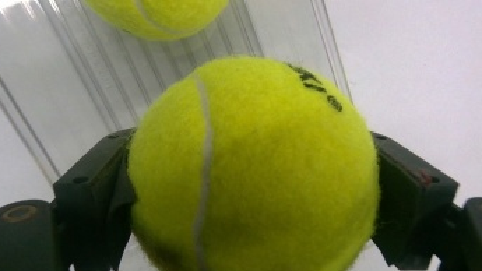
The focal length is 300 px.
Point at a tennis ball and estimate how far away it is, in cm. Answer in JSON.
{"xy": [253, 168], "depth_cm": 6.6}
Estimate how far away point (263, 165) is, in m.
0.066
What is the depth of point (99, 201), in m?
0.073
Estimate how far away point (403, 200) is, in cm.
7.9
